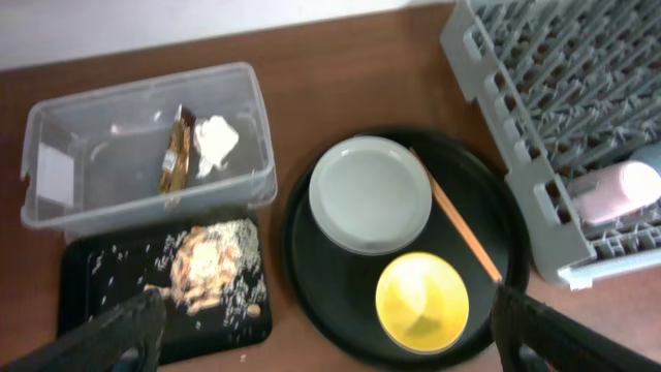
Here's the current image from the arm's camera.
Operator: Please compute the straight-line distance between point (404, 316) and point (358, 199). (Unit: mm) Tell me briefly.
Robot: Roughly 184 millimeters in a straight line.
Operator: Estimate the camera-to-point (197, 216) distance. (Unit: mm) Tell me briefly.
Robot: About 494 millimeters from the camera.
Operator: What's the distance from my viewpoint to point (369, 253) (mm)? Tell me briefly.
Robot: 499 millimeters.
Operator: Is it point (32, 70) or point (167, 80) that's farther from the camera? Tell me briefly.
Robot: My answer is point (32, 70).
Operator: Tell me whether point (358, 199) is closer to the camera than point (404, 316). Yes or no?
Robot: No.
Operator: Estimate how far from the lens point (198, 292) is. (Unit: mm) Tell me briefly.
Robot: Its depth is about 474 millimeters.
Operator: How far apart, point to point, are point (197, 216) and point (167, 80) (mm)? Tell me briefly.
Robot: Roughly 210 millimeters in a straight line.
